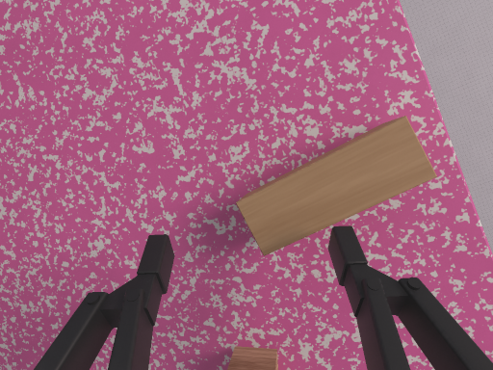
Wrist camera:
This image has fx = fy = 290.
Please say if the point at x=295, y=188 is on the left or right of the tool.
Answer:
Right
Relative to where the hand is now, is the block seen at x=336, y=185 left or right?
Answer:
Right
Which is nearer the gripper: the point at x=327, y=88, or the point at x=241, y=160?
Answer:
The point at x=241, y=160
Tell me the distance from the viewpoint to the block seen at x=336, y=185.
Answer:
Approx. 14.8 centimetres
